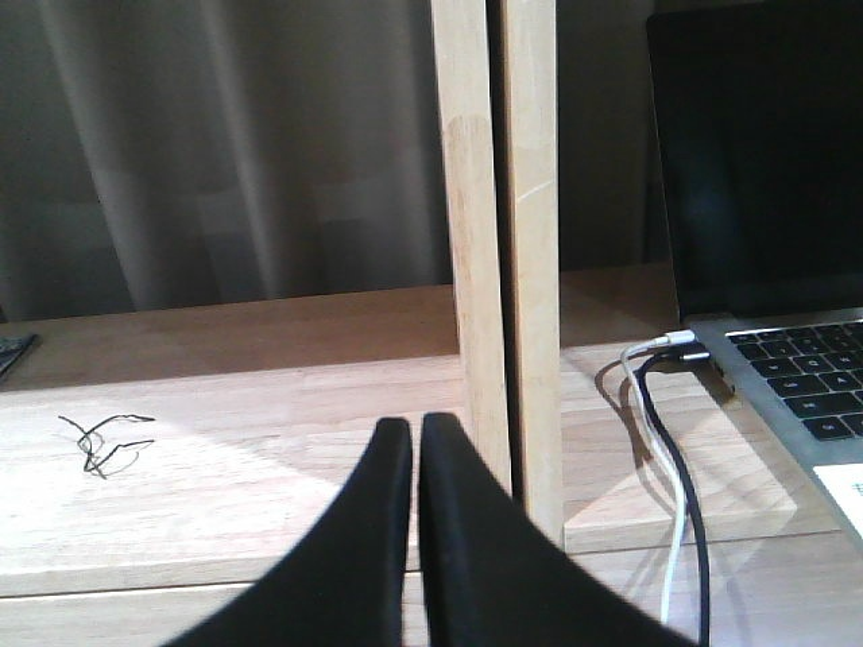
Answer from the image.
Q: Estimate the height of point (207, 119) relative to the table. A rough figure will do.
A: 15 cm
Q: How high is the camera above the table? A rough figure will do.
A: 24 cm
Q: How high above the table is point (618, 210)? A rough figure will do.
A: 3 cm
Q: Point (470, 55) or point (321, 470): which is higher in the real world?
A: point (470, 55)
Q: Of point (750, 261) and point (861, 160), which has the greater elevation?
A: point (861, 160)
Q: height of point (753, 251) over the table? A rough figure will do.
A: 5 cm
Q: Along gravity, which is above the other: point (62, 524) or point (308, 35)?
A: point (308, 35)
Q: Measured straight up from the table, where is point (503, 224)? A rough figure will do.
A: 15 cm
